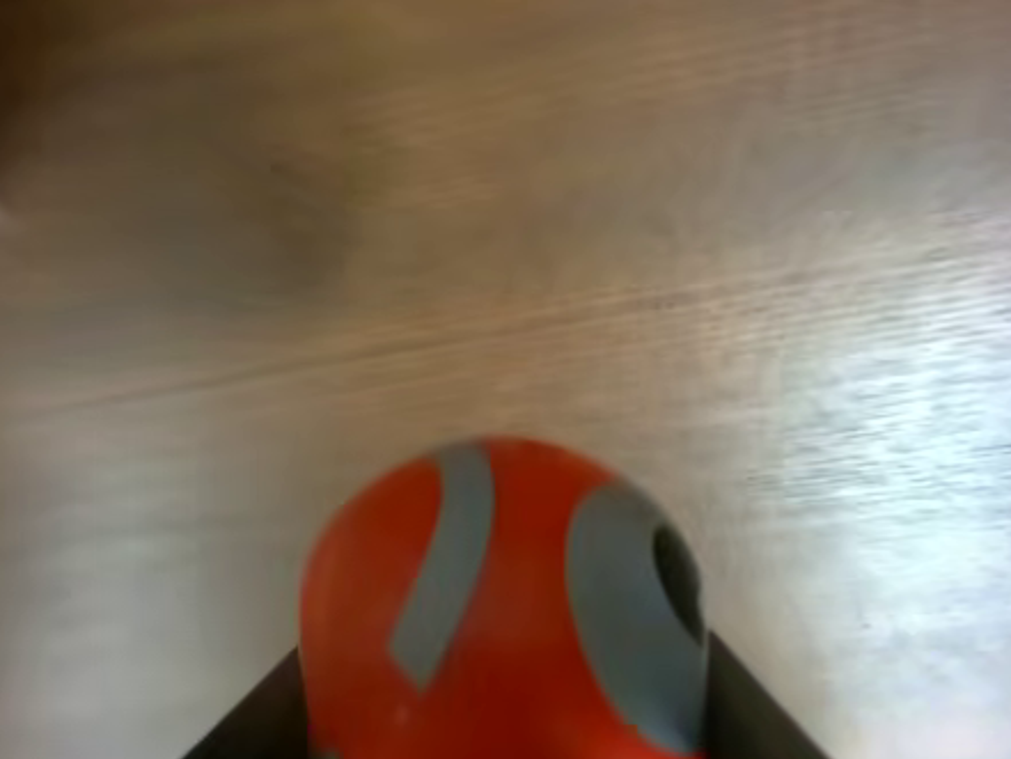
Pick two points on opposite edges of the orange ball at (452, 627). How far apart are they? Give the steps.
Physical span ≈ 4.1 cm
Edges: (301, 627), (702, 627)
Span in pixels = 702 − 301 = 401 px
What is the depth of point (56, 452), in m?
0.19
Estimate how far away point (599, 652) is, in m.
0.07
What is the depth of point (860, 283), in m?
0.17
